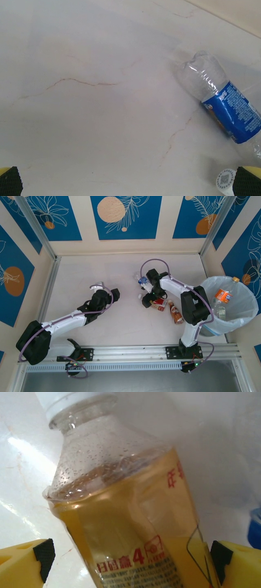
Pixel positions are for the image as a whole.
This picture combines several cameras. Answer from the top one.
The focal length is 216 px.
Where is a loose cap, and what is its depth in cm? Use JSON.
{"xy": [226, 179], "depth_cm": 24.7}
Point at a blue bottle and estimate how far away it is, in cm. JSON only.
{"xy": [231, 111], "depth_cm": 29.5}
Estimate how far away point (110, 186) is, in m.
0.220
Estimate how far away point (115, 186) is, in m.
0.222
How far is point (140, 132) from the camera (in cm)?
26.6
